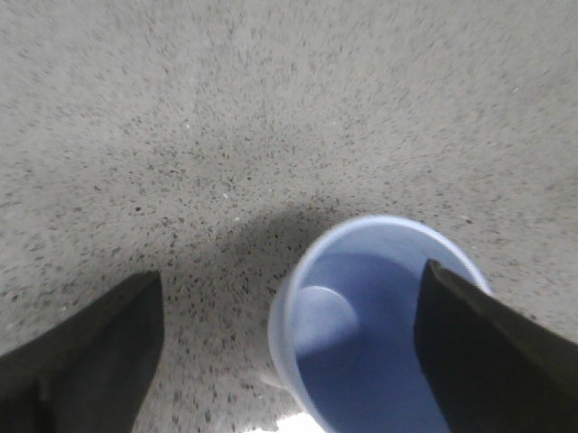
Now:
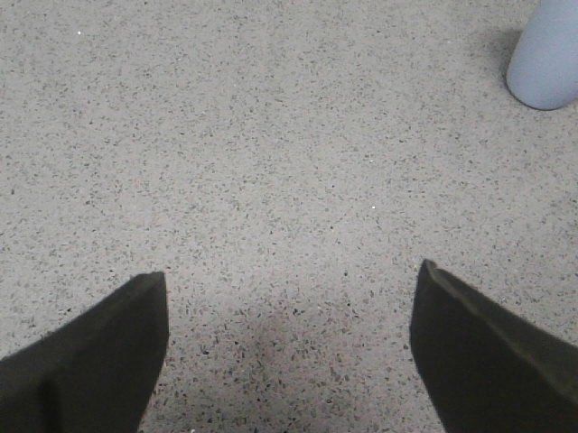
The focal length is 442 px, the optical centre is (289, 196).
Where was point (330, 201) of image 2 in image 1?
out of view
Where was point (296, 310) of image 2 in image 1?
out of view
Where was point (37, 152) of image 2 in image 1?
out of view
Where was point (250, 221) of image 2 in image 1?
out of view
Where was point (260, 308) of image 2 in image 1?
out of view
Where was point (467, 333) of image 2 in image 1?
on the gripper
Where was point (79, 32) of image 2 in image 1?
out of view
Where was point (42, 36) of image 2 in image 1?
out of view
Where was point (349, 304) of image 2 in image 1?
out of view
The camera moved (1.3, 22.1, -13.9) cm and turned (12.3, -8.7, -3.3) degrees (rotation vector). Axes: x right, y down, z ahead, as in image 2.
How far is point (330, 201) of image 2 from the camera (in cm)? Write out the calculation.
Match in image 1: out of view, so can't triangulate
Depth by eye ≈ 30.8 cm
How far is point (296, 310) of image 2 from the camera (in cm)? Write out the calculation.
Match in image 1: out of view, so can't triangulate
Depth by eye ≈ 27.0 cm
